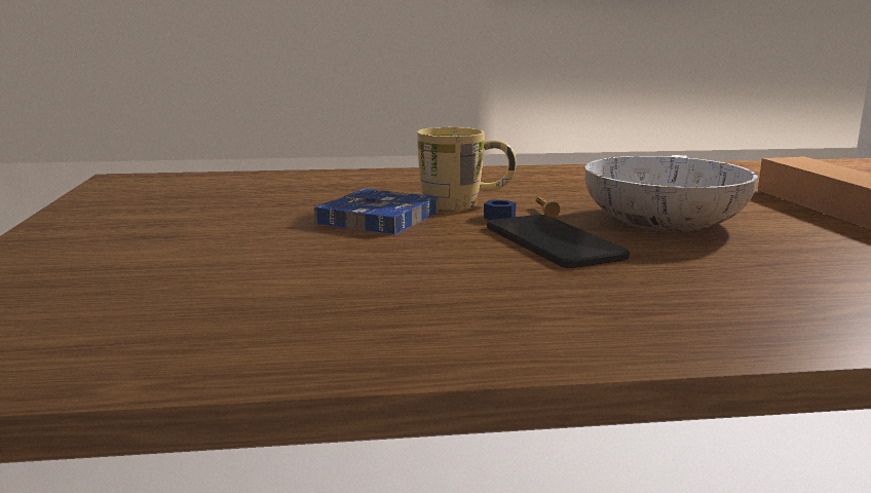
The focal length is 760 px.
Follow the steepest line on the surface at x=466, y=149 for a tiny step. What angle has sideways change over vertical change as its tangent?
2 degrees

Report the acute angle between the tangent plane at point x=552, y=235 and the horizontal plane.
0 degrees

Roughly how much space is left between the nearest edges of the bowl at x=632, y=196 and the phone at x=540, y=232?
0.044 m

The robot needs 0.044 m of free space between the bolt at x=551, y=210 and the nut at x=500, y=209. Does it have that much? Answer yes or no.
no

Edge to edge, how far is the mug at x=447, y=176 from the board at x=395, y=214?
0.010 m

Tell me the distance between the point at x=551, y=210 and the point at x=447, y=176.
0.125 m

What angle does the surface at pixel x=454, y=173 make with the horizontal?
85 degrees

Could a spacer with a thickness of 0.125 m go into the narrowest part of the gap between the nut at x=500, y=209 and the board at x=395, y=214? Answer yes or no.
no

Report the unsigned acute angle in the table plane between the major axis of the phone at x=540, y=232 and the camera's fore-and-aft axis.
24 degrees

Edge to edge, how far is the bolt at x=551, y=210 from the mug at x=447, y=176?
0.038 m

